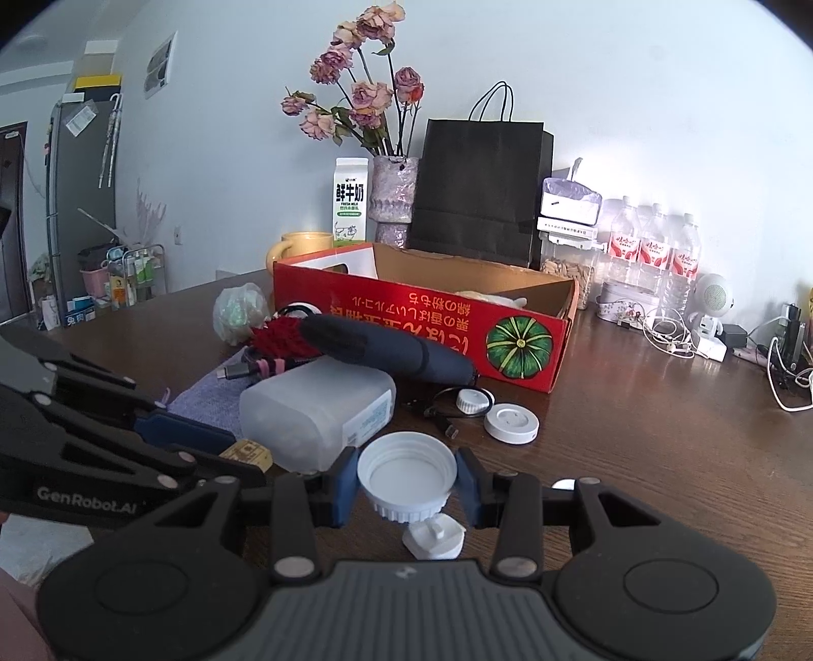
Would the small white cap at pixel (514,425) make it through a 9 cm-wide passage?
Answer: Yes.
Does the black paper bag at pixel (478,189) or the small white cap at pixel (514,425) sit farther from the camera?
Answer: The black paper bag.
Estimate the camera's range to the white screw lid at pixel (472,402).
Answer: About 285 mm.
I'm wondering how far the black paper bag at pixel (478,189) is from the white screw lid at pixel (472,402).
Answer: About 527 mm.
